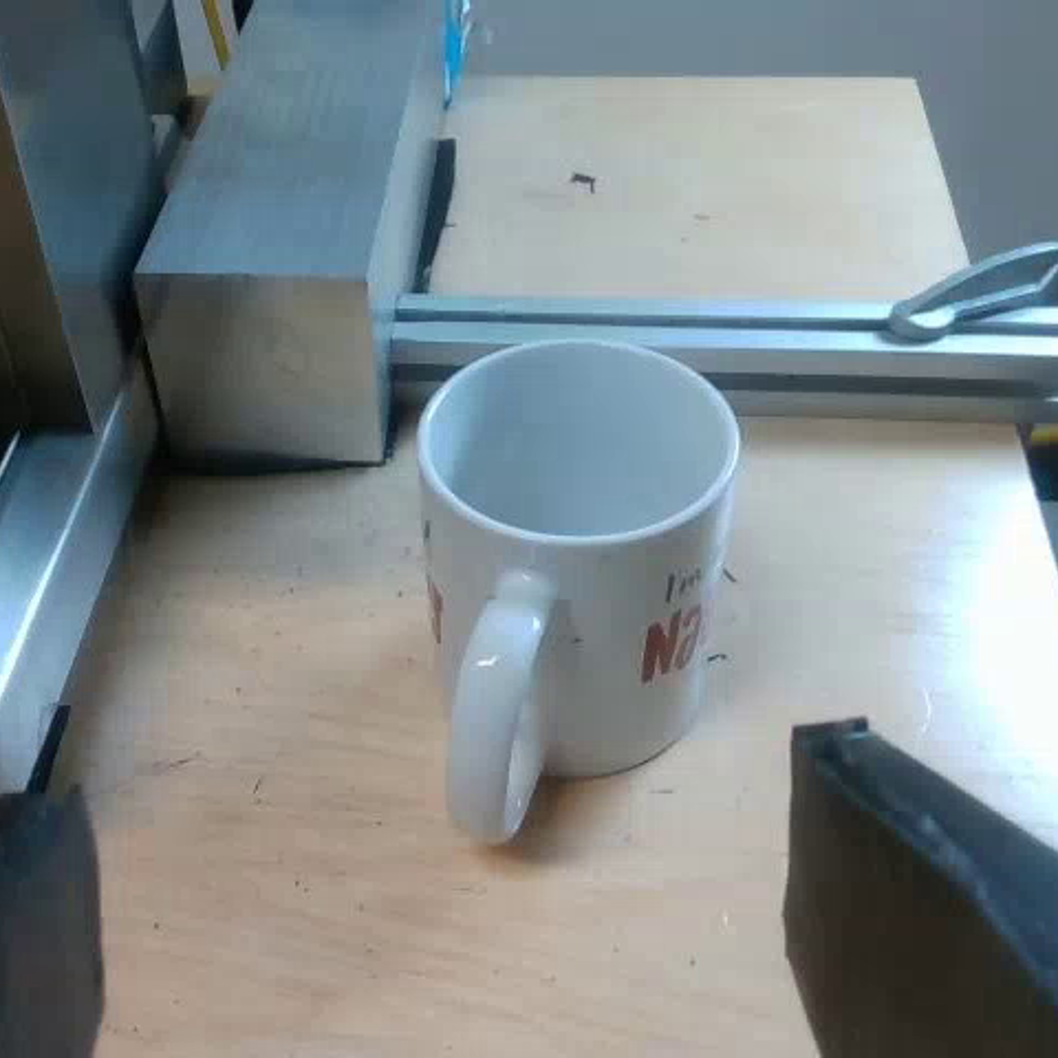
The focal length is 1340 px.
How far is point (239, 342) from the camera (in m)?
0.443
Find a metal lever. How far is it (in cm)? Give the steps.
Location: (990, 287)
Edge pixels: (976, 262), (988, 318)
Size in the image = sqrt((988 - 976)^2 + (318 - 262)^2) = 57 px
Actual size: about 2.0 cm
Distance = focal length * actual size / size in the image = 1340 * 2.0 / 57 = 47.0 cm
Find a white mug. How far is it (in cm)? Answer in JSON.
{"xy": [578, 576], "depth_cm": 31.9}
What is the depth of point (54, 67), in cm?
38.5
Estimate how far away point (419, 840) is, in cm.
36.7
